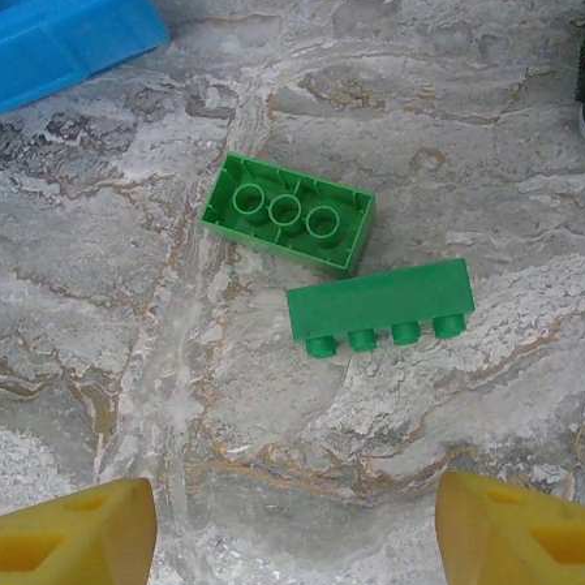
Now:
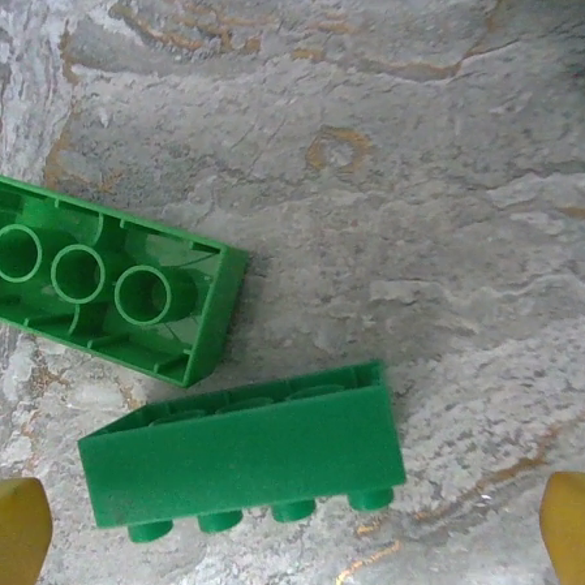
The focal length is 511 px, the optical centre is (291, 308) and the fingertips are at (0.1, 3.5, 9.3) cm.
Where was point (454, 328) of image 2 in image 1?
[496, 259]
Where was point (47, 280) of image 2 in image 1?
[265, 214]
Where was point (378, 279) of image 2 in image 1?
[451, 231]
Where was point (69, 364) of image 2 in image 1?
[254, 279]
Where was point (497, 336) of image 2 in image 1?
[522, 264]
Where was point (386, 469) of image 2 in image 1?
[462, 298]
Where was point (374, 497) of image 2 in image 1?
[455, 319]
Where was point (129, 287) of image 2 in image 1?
[313, 219]
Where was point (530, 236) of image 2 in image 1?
[541, 208]
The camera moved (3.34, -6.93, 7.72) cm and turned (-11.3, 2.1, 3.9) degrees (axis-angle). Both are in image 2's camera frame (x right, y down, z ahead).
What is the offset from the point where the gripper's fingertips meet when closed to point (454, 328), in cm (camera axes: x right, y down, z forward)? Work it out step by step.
In image 1: (496, 259)
Lens distortion: small
Corrected for the turn = (496, 259) rotated by (11.3, -2.1, -3.9) degrees = (475, 142)
Shift in y = 142 - 328 = -186 px
Pixels from centre = 142 - 308 = -166 px
Depth = (focal length · move down - pixels from centre · move ahead) / shift = (511 · (-6.93) - (-166) · 7.72) / (-186) = (-3541.23 - (-1281.52)) / (-186) = -2259.71 / (-186) = 12.1 cm
Right of the camera = (x - centre x) · depth / focal length = (454 - 291) · 12.1 / 511 = 3.9 cm
Down from the camera = (y - centre y) · depth / focal length = (328 - 308) · 12.1 / 511 = 0.5 cm
From the fingertips = (right, down, depth) - fingertips = (3.9, 0.5, 12.1) - (0.1, 3.5, 9.3) = (3.8, -3.0, 2.8) cm
Between the fingers? no
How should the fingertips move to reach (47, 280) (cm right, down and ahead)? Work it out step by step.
In image 1: (265, 214)
Lens distortion: small
Corrected for the turn = (265, 214) rotated by (11.3, -2.1, -3.9) degrees = (234, 107)
Shift in x = 234 - 47 = 187 px
Pixels from centre = 234 - 291 = -57 px
Depth = (focal length · move right - pixels from centre · move ahead) / shift = (511 · 3.34 - (-57) · 7.72) / 187 = (1706.74 - (-440.04)) / 187 = 2146.78 / 187 = 11.5 cm
Right of the camera = (x - centre x) · depth / focal length = (47 - 291) · 11.5 / 511 = -5.5 cm
Down from the camera = (y - centre y) · depth / focal length = (280 - 308) · 11.5 / 511 = -0.6 cm
From the fingertips = (right, down, depth) - fingertips = (-5.5, -0.6, 11.5) - (0.1, 3.5, 9.3) = (-5.6, -4.1, 2.2) cm
Between the fingers? no
